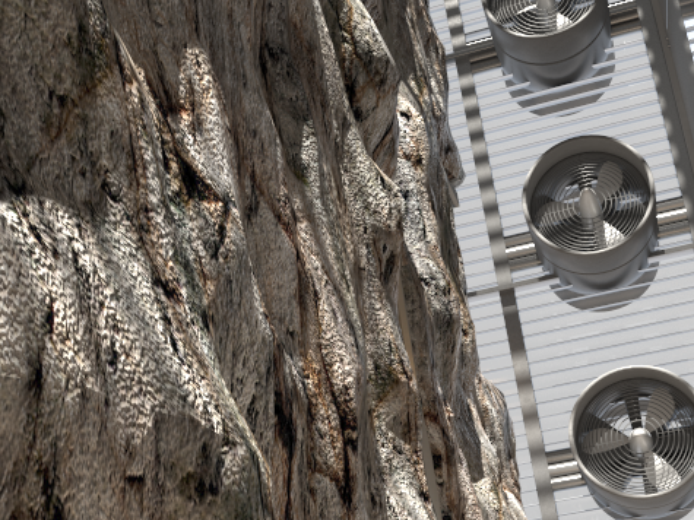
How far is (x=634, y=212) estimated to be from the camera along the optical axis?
1731cm

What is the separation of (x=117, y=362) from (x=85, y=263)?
290 mm

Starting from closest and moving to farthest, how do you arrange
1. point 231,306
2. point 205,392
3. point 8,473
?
1. point 8,473
2. point 205,392
3. point 231,306

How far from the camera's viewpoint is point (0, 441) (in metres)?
2.73

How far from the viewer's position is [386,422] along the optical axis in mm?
7488

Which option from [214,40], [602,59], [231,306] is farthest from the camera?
[602,59]

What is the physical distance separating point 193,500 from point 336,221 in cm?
383

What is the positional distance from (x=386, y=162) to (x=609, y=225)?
729cm

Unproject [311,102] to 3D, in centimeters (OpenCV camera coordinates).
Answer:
(-21, -90, 753)

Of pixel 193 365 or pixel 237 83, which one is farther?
pixel 237 83

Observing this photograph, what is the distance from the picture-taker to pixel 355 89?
9.05 metres

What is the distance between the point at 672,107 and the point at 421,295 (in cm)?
891

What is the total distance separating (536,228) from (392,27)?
5.11 m

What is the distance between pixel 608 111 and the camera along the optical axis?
1804 cm

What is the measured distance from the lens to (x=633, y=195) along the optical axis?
16.6 m

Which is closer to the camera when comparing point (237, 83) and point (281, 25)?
point (237, 83)

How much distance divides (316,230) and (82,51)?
302 centimetres

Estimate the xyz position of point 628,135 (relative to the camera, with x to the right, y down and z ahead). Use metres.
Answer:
(3.79, -1.66, 17.95)

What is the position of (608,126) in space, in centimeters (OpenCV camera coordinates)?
(353, -179, 1802)

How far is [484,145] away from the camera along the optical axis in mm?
18428

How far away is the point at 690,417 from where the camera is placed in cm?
1551

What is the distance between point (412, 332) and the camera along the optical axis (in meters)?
9.89

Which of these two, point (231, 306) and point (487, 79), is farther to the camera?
point (487, 79)
